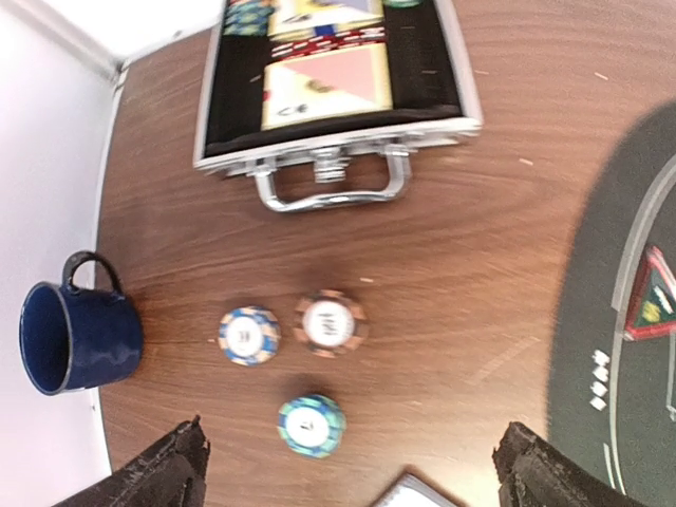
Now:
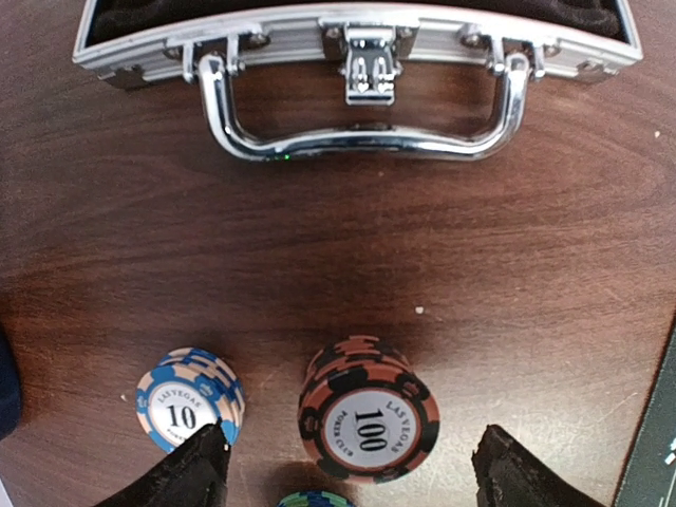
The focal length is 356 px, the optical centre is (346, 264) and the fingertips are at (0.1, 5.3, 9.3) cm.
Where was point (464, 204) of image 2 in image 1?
[387, 224]
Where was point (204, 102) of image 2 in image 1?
[259, 187]
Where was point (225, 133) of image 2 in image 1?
[269, 200]
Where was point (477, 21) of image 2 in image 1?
[371, 133]
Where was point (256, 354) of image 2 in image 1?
[285, 307]
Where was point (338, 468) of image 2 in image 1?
[315, 347]
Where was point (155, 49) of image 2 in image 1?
[234, 162]
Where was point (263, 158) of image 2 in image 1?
[287, 211]
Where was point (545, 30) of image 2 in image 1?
[407, 128]
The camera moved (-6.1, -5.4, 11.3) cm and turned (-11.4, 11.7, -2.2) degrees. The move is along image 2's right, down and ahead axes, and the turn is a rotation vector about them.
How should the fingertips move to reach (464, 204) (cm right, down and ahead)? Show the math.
In image 1: (387, 224)
Lens distortion: small
With the camera's turn undone = (387, 224) rotated by (11.4, -11.7, 2.2) degrees = (317, 150)
Disparity in x = 317 − 464 = -147 px
Pixels from centre = 317 − 346 = -29 px
Depth = (focal length × move right − pixels from centre × move ahead) / disparity = (356 × (-6.1) − (-29) × 11.3) / (-147) = (-2171.6 − (-327.7)) / (-147) = -1843.9 / (-147) = 12.5 cm
Right of the camera ≈ 4.3 cm
Down from the camera ≈ -2.2 cm
Offset = (right, down, depth) − fingertips = (4.3, -2.2, 12.5) − (0.1, 5.3, 9.3) = (4.2, -7.5, 3.2) cm
Would the fingertips close on that exact spot? no
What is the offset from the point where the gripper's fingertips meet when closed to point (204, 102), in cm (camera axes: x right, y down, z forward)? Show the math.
In image 1: (259, 187)
Lens distortion: too large to triangulate
Estimated depth ≈ 9.8 cm
Right of the camera ≈ -4.5 cm
Down from the camera ≈ -5.0 cm
Offset = (right, down, depth) − fingertips = (-4.5, -5.0, 9.8) − (0.1, 5.3, 9.3) = (-4.6, -10.3, 0.5) cm
Would the fingertips close on that exact spot? no
